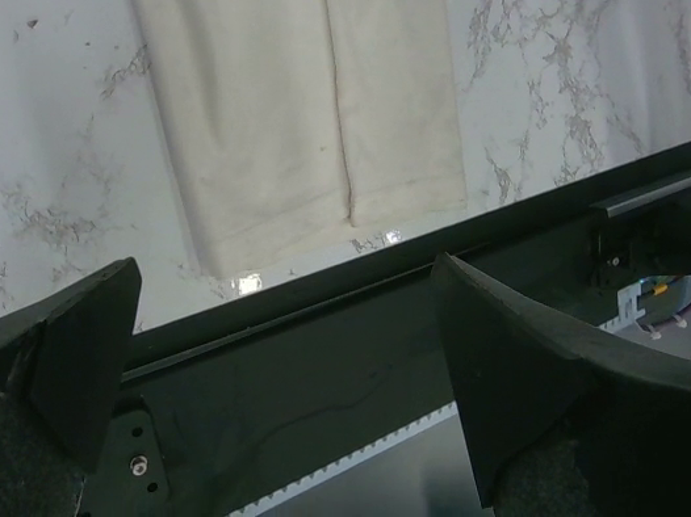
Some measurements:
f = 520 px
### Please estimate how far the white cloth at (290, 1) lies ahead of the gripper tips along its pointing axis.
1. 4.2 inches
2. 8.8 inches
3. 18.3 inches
2

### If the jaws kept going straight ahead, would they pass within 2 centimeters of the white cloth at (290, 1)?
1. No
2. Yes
1

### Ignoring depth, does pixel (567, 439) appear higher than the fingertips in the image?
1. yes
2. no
2

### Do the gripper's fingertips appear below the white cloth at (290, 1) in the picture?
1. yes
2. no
1

